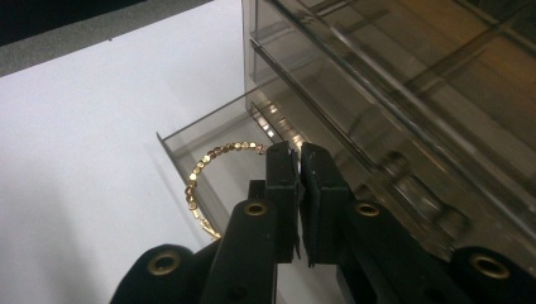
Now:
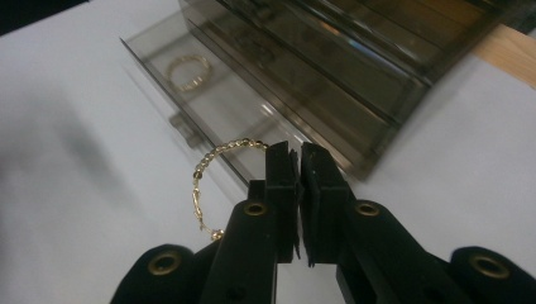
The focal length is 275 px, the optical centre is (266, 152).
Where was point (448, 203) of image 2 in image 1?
out of view
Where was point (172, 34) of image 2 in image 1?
[225, 118]
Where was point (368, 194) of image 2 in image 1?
out of view
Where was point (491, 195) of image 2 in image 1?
out of view
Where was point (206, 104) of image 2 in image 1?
hidden
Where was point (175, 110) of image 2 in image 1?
hidden
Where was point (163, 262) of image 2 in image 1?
on the gripper
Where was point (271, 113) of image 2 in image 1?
hidden
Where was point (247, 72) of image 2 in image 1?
hidden
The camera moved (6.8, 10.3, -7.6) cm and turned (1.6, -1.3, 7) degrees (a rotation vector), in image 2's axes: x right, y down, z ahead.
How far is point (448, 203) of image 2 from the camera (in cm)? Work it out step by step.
Match in image 1: out of view, so can't triangulate
Depth ≈ 19.4 cm
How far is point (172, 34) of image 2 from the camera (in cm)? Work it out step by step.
Match in image 1: (225, 118)
Lens distortion: small
With the camera's turn undone = (225, 118) rotated by (-1.6, 1.3, -7) degrees = (228, 131)
Shift in y = 131 - 34 = 97 px
Pixels from centre = 131 - 152 = -21 px
Depth = (focal length · move down - pixels from centre · move ahead) / shift = (275 · 10.3 - (-21) · (-7.6)) / 97 = (2832.5 - 159.6) / 97 = 2672.9 / 97 = 27.6 cm
